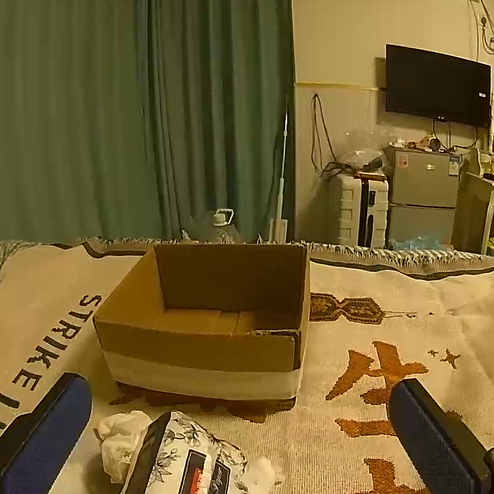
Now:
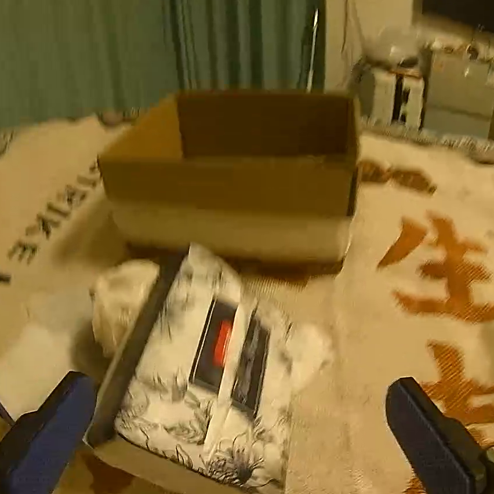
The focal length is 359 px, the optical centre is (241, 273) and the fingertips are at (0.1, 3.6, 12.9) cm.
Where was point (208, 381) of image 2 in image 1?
out of view
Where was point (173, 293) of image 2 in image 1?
[161, 450]
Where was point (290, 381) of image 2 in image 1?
out of view
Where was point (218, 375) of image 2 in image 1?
out of view
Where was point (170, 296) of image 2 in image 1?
[160, 452]
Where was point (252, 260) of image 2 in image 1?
[221, 400]
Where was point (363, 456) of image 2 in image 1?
out of view
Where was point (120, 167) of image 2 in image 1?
[111, 327]
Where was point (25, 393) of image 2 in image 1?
out of view
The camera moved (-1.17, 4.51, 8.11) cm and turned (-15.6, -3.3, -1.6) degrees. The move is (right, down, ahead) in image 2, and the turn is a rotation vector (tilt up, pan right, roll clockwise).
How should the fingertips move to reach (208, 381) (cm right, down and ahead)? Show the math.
Match in image 1: out of view, so can't triangulate
Estimated depth: about 13.7 cm
Right of the camera = (x - centre x) * depth / focal length = (208 - 241) * 13.7 / 359 = -1.3 cm
Down from the camera = (y - centre y) * depth / focal length = (381 - 273) * 13.7 / 359 = 4.1 cm
Offset = (right, down, depth) - fingertips = (-1.3, 4.1, 13.7) - (0.1, 3.6, 12.9) = (-1.4, 0.5, 0.8) cm
Would closing now pinch that exact spot? maybe
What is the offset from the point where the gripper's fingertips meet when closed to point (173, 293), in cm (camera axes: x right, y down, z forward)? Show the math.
Match in image 1: (161, 450)
Lens distortion: too large to triangulate
Estimated depth: about 16.1 cm
Right of the camera = (x - centre x) * depth / focal length = (173 - 241) * 16.1 / 359 = -3.0 cm
Down from the camera = (y - centre y) * depth / focal length = (293 - 273) * 16.1 / 359 = 0.9 cm
Offset = (right, down, depth) - fingertips = (-3.0, 0.9, 16.1) - (0.1, 3.6, 12.9) = (-3.1, -2.7, 3.2) cm
Would closing now pinch that exact spot? no
